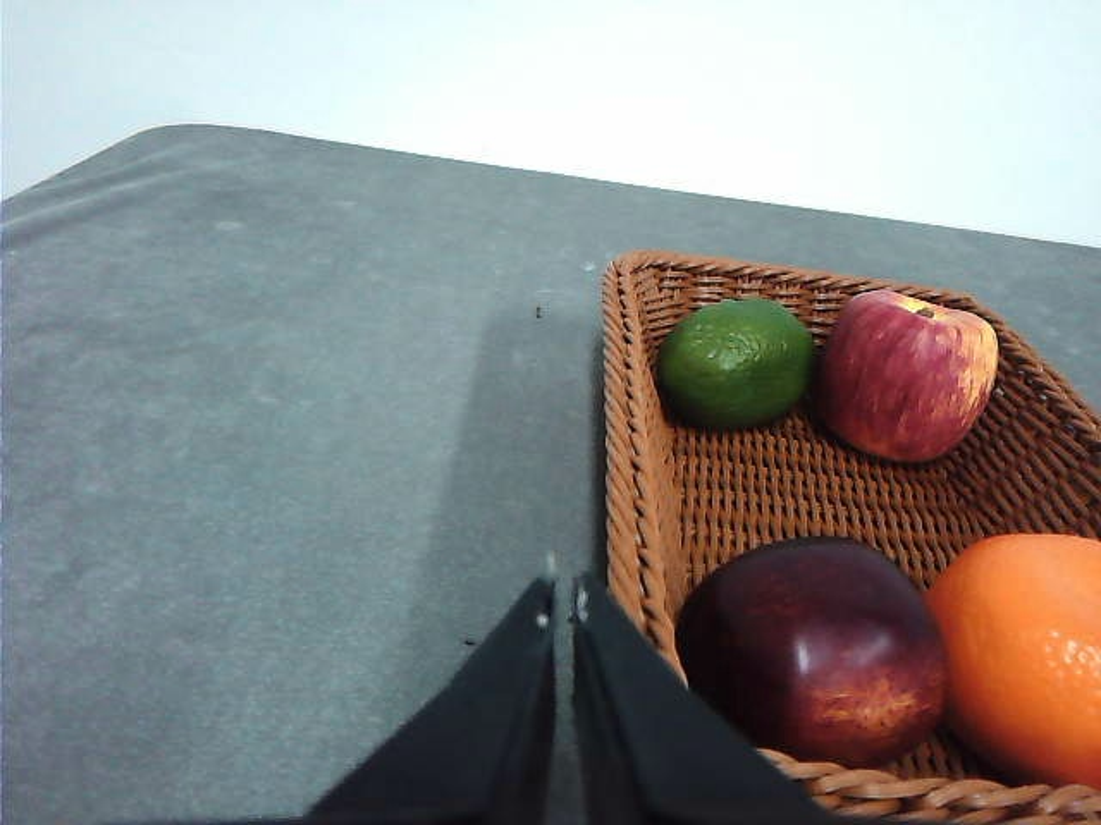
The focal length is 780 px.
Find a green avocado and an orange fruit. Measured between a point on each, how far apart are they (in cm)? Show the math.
Green avocado: at (738, 361), depth ≈ 33.4 cm
Orange fruit: at (1027, 653), depth ≈ 20.4 cm
Gap across the image ≈ 9.6 cm
Depth gap = 33.4 - 20.4 = 13.0 cm
Total distance = √(gap across the image² + depth gap²) = √(9.6² + 13.0²) = 16.2 cm
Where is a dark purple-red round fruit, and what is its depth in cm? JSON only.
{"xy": [812, 647], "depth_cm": 19.2}
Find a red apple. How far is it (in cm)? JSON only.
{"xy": [907, 372], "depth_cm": 32.5}
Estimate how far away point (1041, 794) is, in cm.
16.6
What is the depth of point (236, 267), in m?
0.474
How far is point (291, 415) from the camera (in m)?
0.356
